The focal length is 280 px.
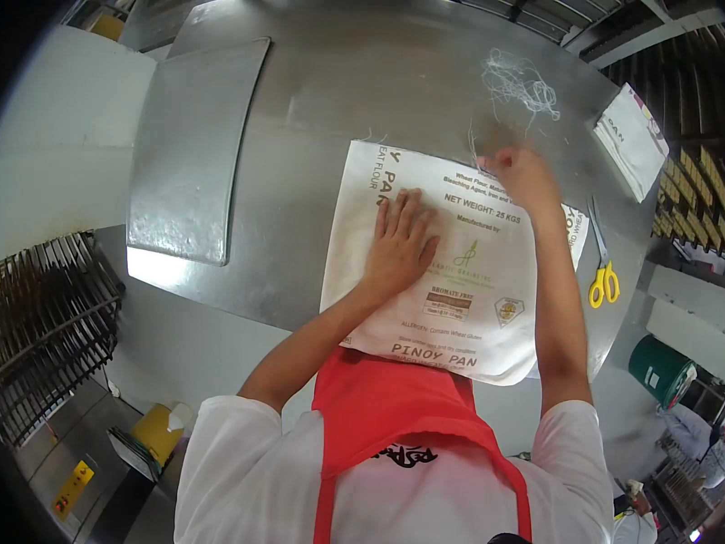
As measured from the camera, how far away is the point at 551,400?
27.8cm

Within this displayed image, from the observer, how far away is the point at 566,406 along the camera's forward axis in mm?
233

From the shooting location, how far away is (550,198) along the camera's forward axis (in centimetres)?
26.8

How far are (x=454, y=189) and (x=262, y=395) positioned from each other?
413 millimetres

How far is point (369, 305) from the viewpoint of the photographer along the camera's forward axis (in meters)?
0.424

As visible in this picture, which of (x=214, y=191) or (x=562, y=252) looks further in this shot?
(x=214, y=191)

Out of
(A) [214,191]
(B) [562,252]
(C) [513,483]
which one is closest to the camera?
(C) [513,483]

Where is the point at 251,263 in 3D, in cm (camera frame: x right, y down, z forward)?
(-20.3, -1.8, 48.2)

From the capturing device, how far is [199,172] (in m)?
0.441

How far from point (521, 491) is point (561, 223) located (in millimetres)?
301

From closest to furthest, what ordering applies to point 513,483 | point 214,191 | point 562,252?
1. point 513,483
2. point 562,252
3. point 214,191

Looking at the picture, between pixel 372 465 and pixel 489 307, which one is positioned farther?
pixel 489 307

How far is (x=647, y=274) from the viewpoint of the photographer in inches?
45.46

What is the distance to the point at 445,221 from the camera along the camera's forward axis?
1.401 ft

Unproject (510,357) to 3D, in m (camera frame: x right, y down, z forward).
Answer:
(0.291, 0.169, 0.478)

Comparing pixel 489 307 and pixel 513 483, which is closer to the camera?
pixel 513 483

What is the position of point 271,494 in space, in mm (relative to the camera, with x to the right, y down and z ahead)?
(-81, 175, 162)

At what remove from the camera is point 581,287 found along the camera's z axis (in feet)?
1.389

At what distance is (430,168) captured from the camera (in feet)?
1.347

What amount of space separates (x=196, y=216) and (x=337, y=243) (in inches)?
11.69

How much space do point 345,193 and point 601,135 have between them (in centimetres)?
51.7

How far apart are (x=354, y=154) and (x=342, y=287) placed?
0.216 meters

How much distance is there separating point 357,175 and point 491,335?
14.52 inches
